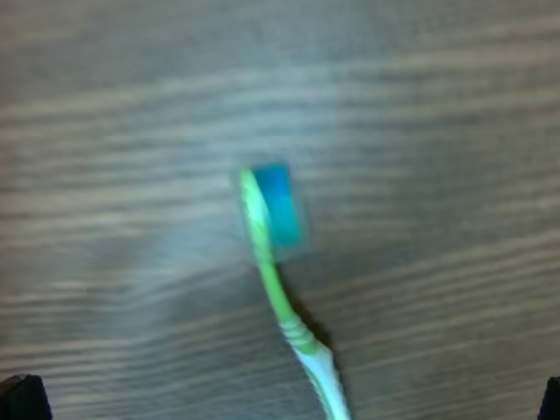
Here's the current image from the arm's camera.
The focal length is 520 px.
Input: The point at [264, 61] to the point at [67, 390], how far? Answer in centimeters. No need to be exact. Just the number.
Output: 14
Input: How far is the point at [101, 277] from the point at [88, 216]? Answer in centimeters. No need to be exact. Just the number.
Output: 2
Input: What's the depth to the point at [67, 390]? Answer in centimeters. No need to be exact. Just the number.
Output: 19
Input: Q: distance between the point at [142, 273] and the point at [254, 419]? Answer in centimeters. No need to be exact. Just the number.
Output: 7
Input: How far is the point at [88, 195] from where the picture was taken? Answer in centimeters. No need to be exact. Just the number.
Output: 20
Input: What distance is the point at [101, 277] from the camera at? Answer in centimeters. No need to be exact. Just the number.
Output: 19
Input: Find the depth of the point at [264, 61]. Answer in centimeters. No need to be exact. Just the number.
Output: 20
Input: Could you check if the point at [142, 273] is closer to the camera than 8.8 cm?
Output: Nope
